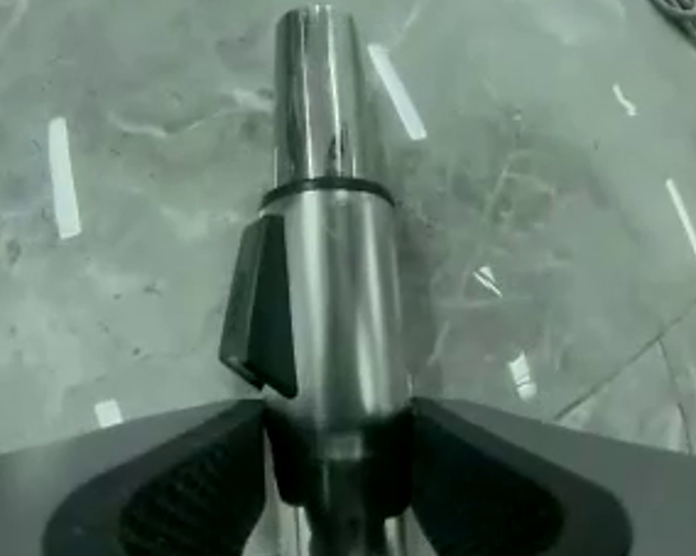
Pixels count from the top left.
Input: Estimate how far from the lens the vacuum wand at 317,131 is.
1) 1.9 inches
2) 3.9 inches
3) 0.9 inches
Output: 2
Input: Depth of point 577,47 minus depth of point 155,91?
1) 7.1 inches
2) 3.1 inches
3) 2.0 inches
4) 4.7 inches
Output: 3
Input: What is the distance between the camera and point 454,187?
1) 5.8 inches
2) 3.0 inches
Output: 1
